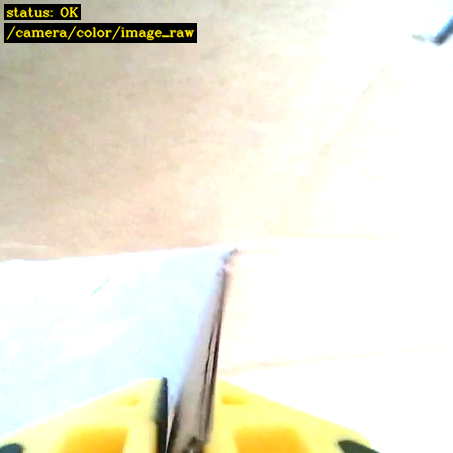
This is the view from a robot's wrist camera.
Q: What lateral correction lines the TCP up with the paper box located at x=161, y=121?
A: Left: 0.6 centimeters
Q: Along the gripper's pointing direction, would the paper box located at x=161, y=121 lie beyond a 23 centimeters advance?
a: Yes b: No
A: b
